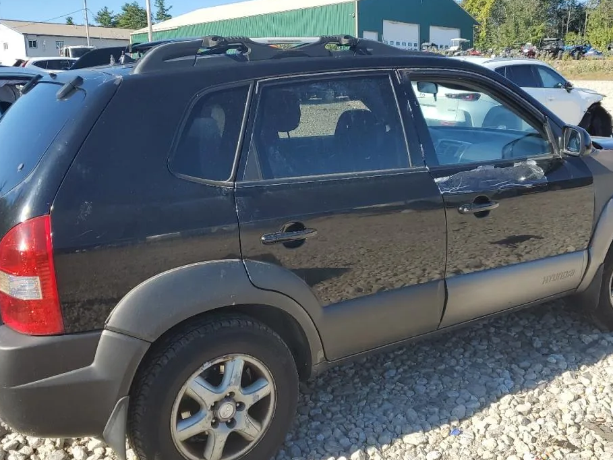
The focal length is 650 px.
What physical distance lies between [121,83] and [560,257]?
8.65ft

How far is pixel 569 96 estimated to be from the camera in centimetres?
1133

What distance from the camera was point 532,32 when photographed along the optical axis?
5710 cm

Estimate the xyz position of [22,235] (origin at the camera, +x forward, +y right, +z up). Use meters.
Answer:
(2.41, -1.04, -0.02)

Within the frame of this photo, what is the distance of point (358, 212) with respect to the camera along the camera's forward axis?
9.86 feet

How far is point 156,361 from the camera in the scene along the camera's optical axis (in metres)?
2.62

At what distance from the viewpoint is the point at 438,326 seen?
3.43 m

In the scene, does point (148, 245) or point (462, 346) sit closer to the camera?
point (148, 245)

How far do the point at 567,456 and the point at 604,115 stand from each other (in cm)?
1052

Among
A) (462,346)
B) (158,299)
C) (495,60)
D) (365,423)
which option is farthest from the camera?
(495,60)

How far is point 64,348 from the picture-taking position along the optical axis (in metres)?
2.46

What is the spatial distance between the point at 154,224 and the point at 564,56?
47.5 metres

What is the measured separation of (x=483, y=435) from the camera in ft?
10.7

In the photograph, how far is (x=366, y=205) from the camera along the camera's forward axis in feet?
9.95

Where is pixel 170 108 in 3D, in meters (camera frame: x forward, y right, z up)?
(2.70, -0.56, 0.50)

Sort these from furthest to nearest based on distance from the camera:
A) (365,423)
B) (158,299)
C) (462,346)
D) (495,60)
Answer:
(495,60) > (462,346) > (365,423) > (158,299)

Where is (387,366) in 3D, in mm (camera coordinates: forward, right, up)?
(3984, 503, -849)

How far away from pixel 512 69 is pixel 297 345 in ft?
30.1

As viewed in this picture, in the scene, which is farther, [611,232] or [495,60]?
[495,60]

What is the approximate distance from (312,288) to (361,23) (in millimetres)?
39499

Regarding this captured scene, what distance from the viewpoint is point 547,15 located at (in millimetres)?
72629

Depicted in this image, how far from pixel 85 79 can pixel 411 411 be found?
232 cm

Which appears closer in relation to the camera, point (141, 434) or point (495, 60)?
point (141, 434)
